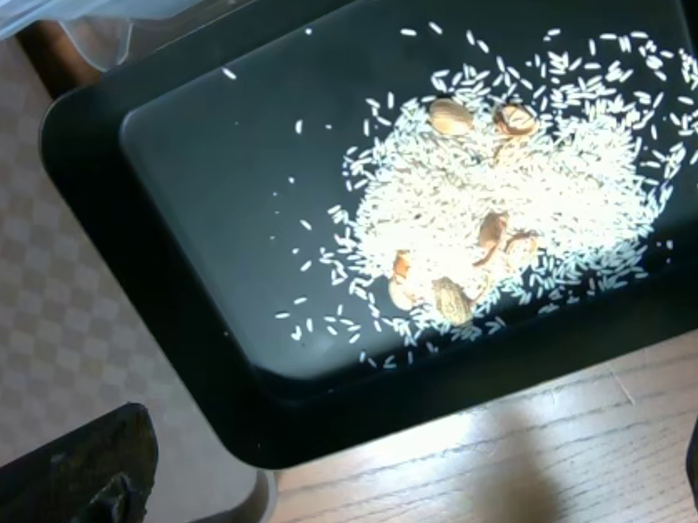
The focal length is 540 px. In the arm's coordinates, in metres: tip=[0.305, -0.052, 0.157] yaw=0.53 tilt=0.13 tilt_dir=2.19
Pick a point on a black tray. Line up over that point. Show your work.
Black tray: pixel (174, 149)
Spot straight below the gripper: (420, 228)
Gap right in the picture ~ -0.113 m
Gap up in the picture ~ 0.035 m
Picture right, in the arm's axes = (cos(yaw), sin(yaw)) = (cos(0.53), sin(0.53)) = (0.863, 0.506)
Picture up, in the arm's axes = (-sin(yaw), cos(yaw)) = (-0.506, 0.863)
Move = gap right * picture right + gap up * picture up = -0.113 * (0.863, 0.506) + 0.035 * (-0.506, 0.863) = (-0.115, -0.027) m
Target = tip + move = (0.305, -0.052) + (-0.115, -0.027) = (0.190, -0.079) m
Distance to move = sqrt((-0.115)**2 + (-0.027)**2) = 0.118 m
Lined up before the move (within 0.02 m)? 0.118 >= 0.02, so no
